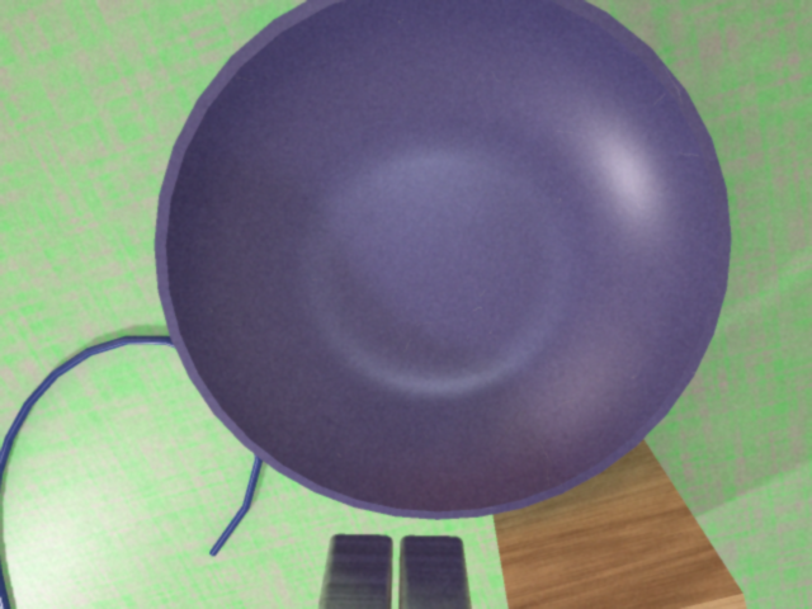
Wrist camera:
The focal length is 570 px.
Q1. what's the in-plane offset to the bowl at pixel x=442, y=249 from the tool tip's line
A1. Move the gripper 1.2 cm to the right and 3.4 cm up.

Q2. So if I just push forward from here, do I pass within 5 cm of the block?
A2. No.

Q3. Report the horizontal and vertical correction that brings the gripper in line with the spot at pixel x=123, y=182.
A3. Move 8.2 cm to the left and 5.2 cm up to align with the spot at pixel x=123, y=182.

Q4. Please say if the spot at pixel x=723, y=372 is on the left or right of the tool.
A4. Right!

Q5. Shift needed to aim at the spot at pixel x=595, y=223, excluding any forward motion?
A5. I'd say 5.6 cm to the right and 4.2 cm up.

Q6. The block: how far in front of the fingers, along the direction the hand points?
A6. About 4.9 cm along the axis.

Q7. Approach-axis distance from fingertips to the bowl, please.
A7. 8.7 cm in the pointing direction.

